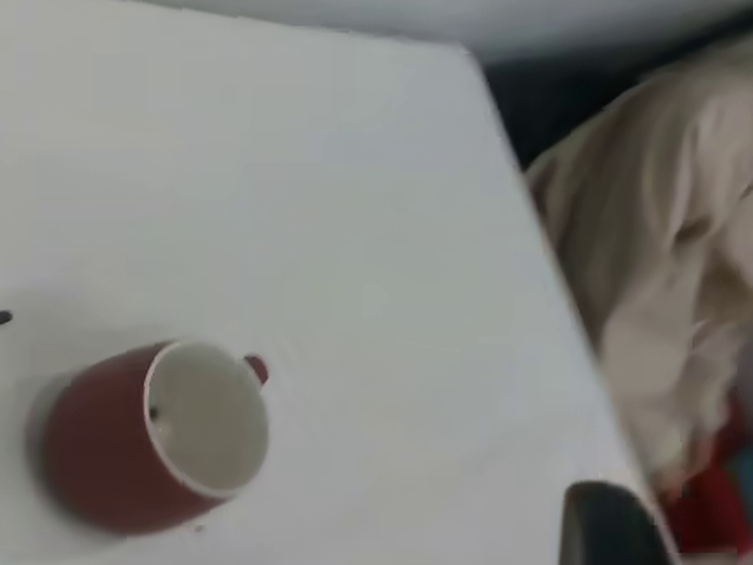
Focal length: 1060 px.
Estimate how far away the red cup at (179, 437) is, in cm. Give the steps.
Real size ≈ 10.6 cm
Opposite edges: (44, 437), (268, 437)
Apparent size = 268 − 44 = 224 px
Distance from the camera = focal length × real size / apparent size = 1060 × 10.6 / 224 = 50.2 cm
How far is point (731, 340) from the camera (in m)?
1.360
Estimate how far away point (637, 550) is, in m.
0.105
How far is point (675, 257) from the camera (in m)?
1.111
